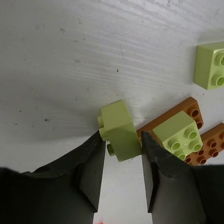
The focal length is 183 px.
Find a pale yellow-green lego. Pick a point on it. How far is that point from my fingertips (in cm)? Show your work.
Where the fingertips would meet: at (122, 134), depth ≈ 14.9 cm
Pale yellow-green lego: at (117, 129), depth ≈ 12.3 cm
Forward = object depth - fingertip depth = 12.3 - 14.9 = -2.6 cm
Right of the fingertips ≈ -0.2 cm
Down from the fingertips ≈ -0.6 cm
Distance = √(forward² + right² + down²) = √((-2.6)² + (-0.2)² + (-0.6)²) = 2.7 cm
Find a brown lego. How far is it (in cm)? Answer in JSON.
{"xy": [190, 108], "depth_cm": 16.0}
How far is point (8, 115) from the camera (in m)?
0.123
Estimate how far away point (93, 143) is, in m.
0.111
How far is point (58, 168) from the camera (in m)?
0.074
